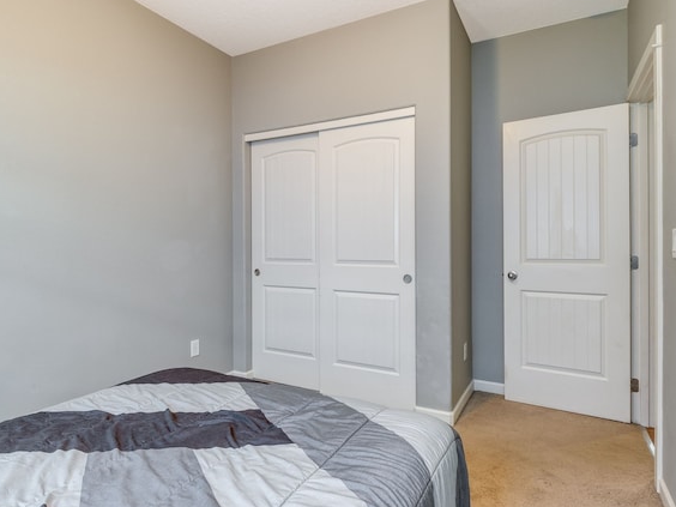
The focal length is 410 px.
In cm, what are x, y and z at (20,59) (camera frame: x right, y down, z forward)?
(-158, -97, 203)

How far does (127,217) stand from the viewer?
2.55 meters

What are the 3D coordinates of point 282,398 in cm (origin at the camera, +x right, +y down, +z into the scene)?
(-20, 51, 144)

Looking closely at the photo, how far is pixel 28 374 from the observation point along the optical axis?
2072 millimetres

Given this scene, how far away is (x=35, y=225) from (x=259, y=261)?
156 cm

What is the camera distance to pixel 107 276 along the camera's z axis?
2434mm

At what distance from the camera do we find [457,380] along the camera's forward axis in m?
2.69

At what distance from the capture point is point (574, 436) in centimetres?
240

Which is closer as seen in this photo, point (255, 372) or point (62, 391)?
point (62, 391)

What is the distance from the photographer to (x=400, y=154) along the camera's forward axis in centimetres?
268

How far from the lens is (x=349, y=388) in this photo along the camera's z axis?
295cm

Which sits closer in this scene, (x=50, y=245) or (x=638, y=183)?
(x=50, y=245)

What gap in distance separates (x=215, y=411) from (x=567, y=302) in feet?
8.00

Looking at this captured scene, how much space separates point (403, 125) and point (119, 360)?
2.34m

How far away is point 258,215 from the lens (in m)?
3.36

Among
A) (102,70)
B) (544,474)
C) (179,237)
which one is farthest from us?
(179,237)

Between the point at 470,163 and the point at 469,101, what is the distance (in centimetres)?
46

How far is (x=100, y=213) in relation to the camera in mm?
2391

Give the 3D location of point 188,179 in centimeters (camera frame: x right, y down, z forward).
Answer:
(-109, -55, 298)

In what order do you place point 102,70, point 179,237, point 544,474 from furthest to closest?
point 179,237 → point 102,70 → point 544,474

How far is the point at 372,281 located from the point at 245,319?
3.92ft

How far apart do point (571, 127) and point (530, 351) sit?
1.58 metres
